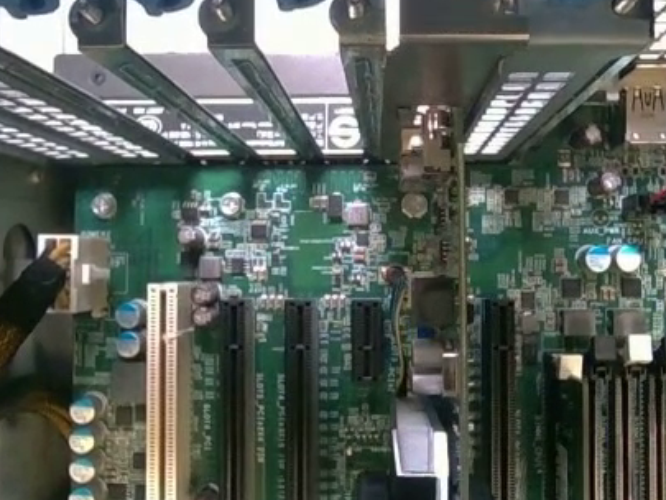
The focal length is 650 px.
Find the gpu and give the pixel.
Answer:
[421, 461]

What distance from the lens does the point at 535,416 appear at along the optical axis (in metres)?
0.201

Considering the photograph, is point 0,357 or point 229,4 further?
point 0,357

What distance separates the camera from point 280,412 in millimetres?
208

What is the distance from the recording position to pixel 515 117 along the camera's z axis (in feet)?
0.478

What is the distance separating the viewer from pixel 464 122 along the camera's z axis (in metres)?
0.147

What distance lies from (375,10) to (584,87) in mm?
48

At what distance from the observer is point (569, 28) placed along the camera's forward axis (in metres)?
0.095

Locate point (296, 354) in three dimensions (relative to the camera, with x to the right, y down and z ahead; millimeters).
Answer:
(-11, 33, 206)

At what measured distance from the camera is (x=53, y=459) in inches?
8.39

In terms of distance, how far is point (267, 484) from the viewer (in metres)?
0.207

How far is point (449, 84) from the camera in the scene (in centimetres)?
11.9

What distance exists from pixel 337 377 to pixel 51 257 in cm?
9.2

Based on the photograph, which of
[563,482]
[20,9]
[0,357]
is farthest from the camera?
[563,482]

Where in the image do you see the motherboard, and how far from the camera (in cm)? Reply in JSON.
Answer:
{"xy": [324, 240], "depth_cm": 20.9}

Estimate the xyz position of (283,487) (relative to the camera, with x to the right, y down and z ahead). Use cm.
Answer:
(-1.5, 7.5, 20.6)

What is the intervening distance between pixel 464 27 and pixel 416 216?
0.368 feet

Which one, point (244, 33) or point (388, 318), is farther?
point (388, 318)

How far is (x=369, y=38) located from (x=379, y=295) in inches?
4.66
